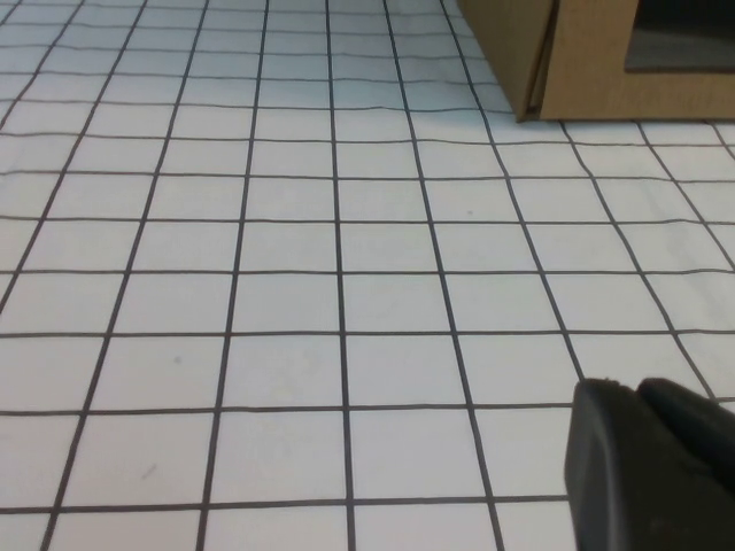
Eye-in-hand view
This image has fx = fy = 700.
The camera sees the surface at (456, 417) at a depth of 260 mm.
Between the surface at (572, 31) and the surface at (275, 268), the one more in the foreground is the surface at (275, 268).
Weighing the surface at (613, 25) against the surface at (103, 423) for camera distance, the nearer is the surface at (103, 423).
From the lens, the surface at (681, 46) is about 406 mm away.
